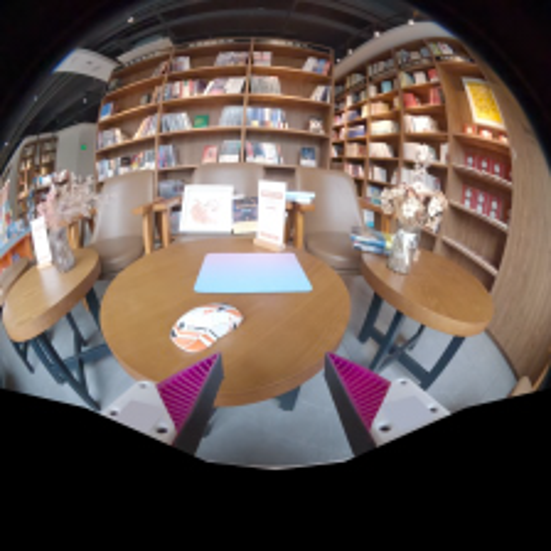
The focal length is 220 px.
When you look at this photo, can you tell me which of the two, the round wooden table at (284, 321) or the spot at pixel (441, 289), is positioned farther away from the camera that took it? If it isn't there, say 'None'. the spot at pixel (441, 289)
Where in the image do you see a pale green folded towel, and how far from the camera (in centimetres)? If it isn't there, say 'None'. None
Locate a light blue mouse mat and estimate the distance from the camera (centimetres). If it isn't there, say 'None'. (257, 274), 51.6 cm
